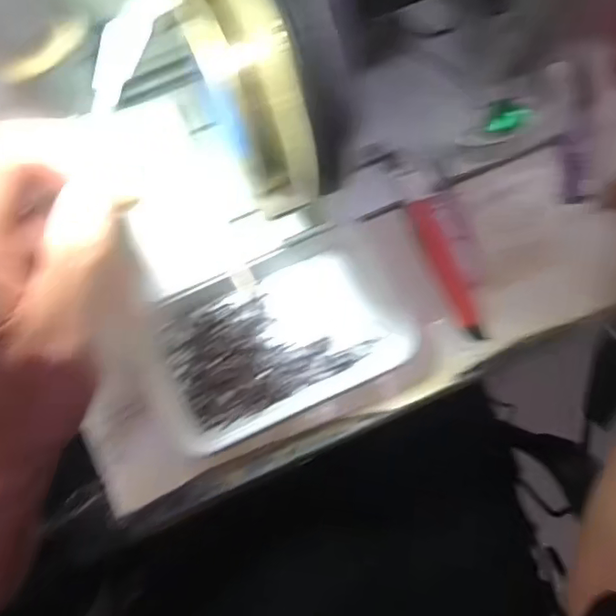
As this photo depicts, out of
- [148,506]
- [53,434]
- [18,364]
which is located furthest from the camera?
[148,506]

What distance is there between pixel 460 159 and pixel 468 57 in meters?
0.08

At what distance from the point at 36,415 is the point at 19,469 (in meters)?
0.03

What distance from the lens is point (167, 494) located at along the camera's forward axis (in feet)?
1.21

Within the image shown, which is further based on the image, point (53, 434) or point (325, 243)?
point (325, 243)

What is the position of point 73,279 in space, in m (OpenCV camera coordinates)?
(-0.092, -0.011, 0.214)

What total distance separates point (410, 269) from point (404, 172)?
0.07 metres

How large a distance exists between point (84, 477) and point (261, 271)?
188mm

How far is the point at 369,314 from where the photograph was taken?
0.39 meters

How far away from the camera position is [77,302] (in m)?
0.22

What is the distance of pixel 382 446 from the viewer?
18.72 inches

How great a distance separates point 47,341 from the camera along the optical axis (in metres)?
0.21

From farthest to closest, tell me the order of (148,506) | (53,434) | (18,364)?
(148,506) > (53,434) > (18,364)

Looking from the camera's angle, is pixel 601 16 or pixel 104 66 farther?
pixel 601 16

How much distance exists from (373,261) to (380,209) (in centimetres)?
3.5

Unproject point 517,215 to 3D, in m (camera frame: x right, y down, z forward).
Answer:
(0.149, -0.066, 0.404)

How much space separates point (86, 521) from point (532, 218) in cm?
37.1

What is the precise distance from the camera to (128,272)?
0.36m

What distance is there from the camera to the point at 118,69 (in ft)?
0.80

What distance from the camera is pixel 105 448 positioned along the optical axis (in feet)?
1.22

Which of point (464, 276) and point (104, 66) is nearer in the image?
point (104, 66)

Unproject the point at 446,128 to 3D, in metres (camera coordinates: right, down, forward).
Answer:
(0.096, -0.124, 0.392)

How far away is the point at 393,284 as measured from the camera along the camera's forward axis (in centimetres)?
38.7
